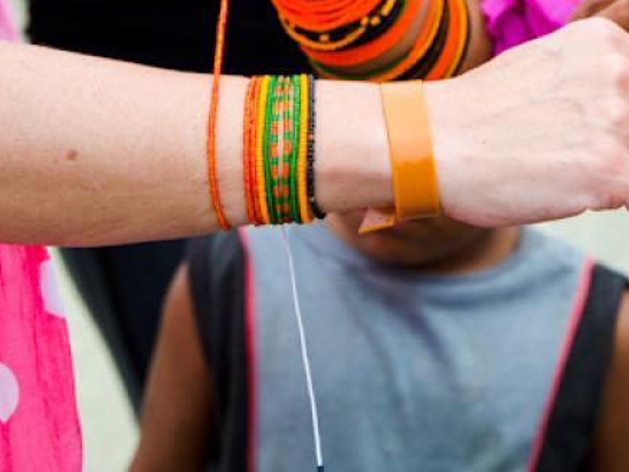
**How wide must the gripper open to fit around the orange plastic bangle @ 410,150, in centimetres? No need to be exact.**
Around 2 centimetres across.

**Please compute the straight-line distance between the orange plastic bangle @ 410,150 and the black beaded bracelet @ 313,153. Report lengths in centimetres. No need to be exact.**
~4 centimetres

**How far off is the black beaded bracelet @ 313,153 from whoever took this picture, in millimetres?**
856 millimetres or so.

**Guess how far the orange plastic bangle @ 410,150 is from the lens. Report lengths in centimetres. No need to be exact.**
86 centimetres, roughly.

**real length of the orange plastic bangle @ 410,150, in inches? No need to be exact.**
It's about 2 inches long.

